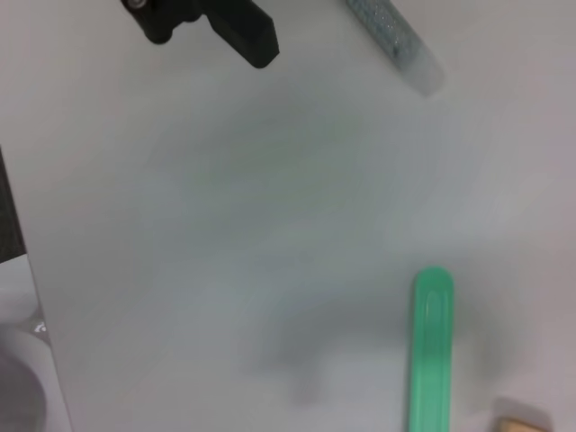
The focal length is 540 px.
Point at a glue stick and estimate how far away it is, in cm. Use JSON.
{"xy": [393, 41], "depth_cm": 23.9}
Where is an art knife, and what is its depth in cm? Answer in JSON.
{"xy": [430, 351], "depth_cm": 22.2}
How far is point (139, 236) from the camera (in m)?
0.24
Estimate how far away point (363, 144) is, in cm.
24.1
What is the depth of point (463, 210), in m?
0.23
